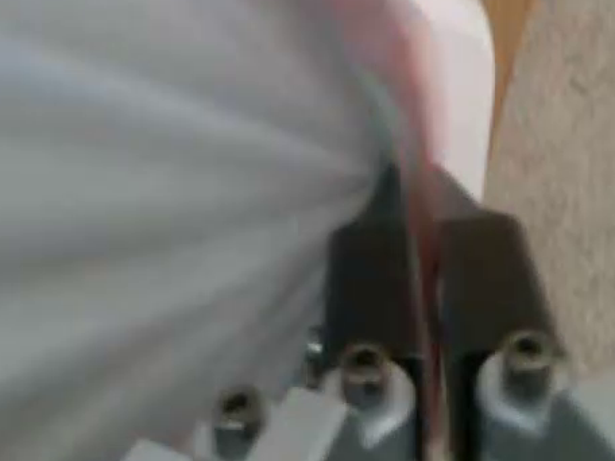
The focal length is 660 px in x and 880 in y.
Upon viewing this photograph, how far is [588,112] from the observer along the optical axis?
471 mm

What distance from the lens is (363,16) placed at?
127 millimetres

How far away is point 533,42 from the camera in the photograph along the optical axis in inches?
20.57

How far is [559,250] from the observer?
0.42 meters

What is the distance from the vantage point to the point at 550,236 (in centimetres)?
42.3
